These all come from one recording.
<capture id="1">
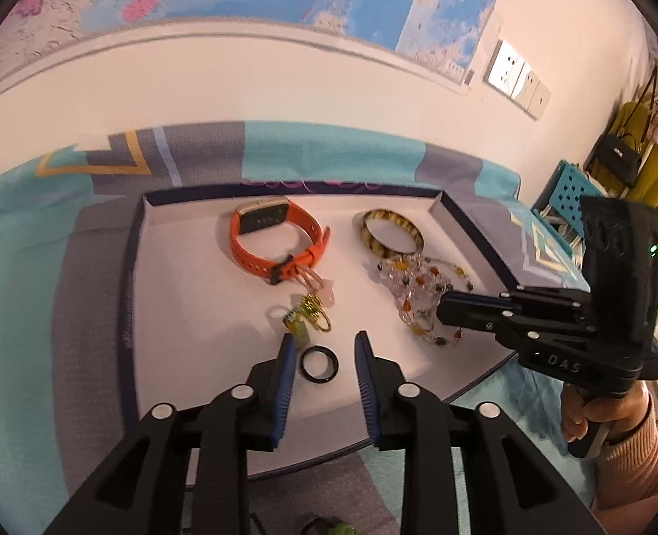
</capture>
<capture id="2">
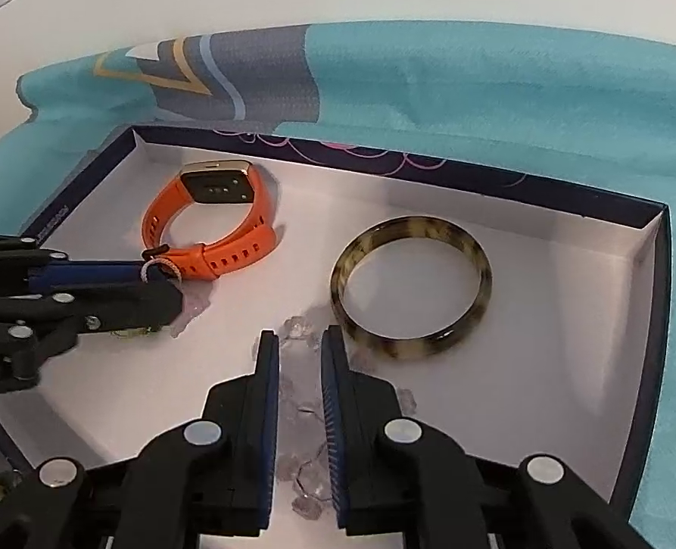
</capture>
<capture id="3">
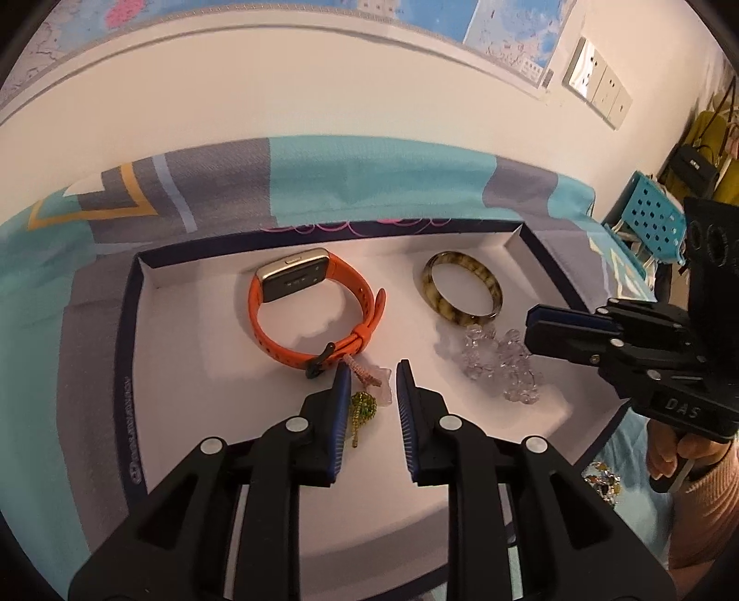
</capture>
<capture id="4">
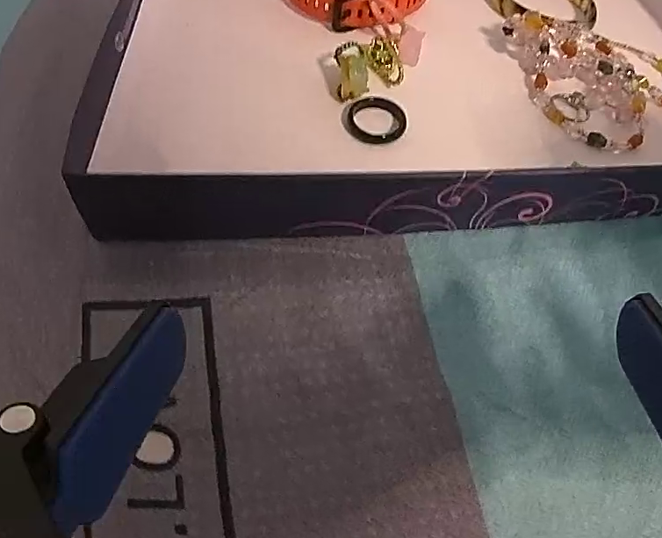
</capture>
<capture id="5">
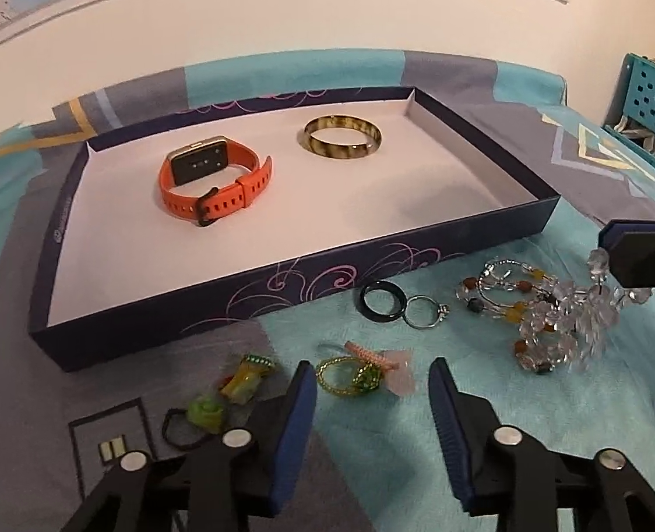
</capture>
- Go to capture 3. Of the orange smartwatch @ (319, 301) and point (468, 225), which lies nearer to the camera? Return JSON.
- {"value": "orange smartwatch @ (319, 301)"}
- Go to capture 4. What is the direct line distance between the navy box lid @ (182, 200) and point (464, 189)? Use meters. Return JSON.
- {"value_m": 0.081}
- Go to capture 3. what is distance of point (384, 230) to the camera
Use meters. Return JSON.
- {"value_m": 0.178}
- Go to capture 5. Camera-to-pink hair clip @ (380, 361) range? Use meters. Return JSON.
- {"value_m": 0.140}
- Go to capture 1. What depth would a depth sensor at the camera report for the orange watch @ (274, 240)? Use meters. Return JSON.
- {"value_m": 0.198}
